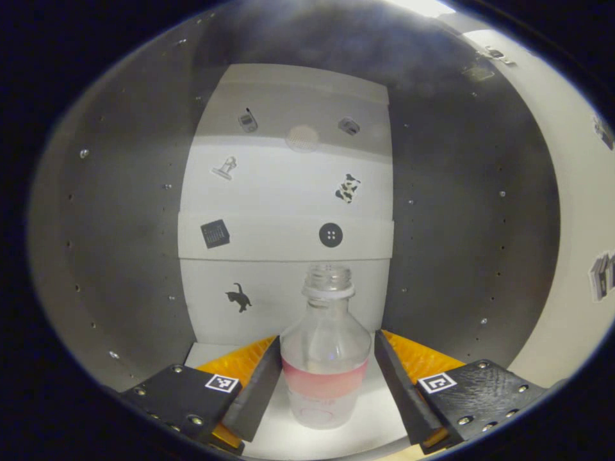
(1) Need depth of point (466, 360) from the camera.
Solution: Estimated at 14.9 centimeters.
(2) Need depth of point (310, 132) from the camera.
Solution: Estimated at 32.0 centimeters.
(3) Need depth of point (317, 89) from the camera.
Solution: Estimated at 32.1 centimeters.
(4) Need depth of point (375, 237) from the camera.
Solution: Estimated at 34.5 centimeters.
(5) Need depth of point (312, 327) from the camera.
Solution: Estimated at 10.5 centimeters.
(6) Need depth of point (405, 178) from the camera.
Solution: Estimated at 32.0 centimeters.
